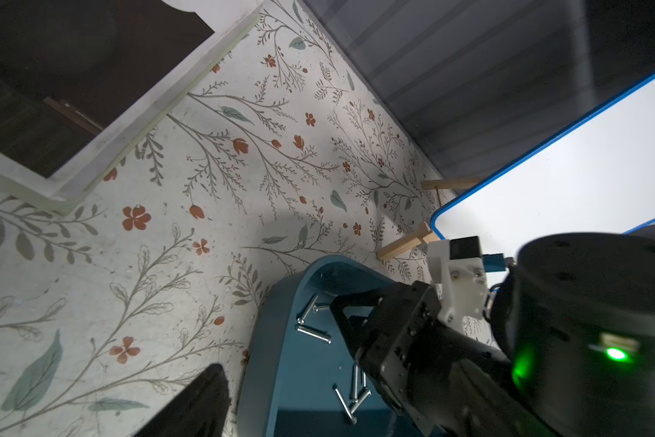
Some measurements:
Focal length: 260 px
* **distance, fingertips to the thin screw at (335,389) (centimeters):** 19
